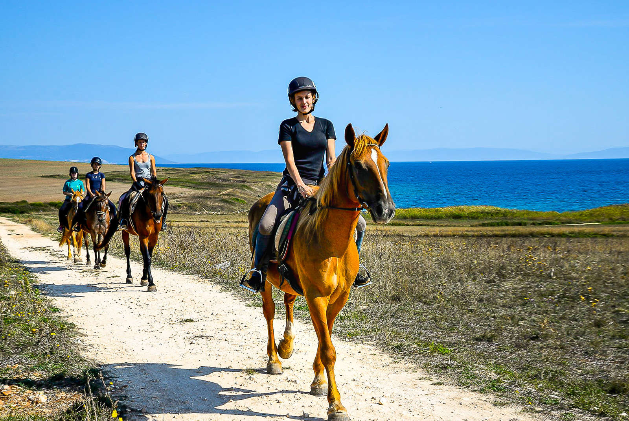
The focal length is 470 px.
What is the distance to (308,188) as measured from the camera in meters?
5.31

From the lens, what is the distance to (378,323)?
8109 mm

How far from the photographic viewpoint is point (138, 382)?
5.63m

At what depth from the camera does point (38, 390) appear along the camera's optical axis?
202 inches

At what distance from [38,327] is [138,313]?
205 cm

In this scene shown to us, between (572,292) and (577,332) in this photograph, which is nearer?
(577,332)

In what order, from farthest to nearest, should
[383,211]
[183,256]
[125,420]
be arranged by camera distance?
[183,256], [125,420], [383,211]

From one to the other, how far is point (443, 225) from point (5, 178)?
231 ft

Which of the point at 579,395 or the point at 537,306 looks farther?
the point at 537,306

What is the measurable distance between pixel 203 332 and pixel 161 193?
5.25 m

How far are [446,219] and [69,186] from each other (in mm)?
34599

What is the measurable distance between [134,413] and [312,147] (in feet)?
11.3

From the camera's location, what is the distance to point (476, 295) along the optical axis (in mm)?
9047

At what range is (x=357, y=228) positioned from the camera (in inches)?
222

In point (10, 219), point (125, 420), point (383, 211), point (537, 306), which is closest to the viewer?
point (383, 211)

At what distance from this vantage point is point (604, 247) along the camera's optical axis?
14.5 meters

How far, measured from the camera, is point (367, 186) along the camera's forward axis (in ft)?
13.3

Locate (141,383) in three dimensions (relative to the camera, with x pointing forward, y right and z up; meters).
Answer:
(5.59, -2.06, -2.05)

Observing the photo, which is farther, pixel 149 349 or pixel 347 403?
pixel 149 349

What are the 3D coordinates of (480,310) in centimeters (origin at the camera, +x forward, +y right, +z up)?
(836, 294, -177)

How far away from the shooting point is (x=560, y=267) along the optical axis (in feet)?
34.0

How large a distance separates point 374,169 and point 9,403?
14.1ft

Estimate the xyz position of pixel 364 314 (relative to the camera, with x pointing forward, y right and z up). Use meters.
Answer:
(8.71, 0.93, -1.91)
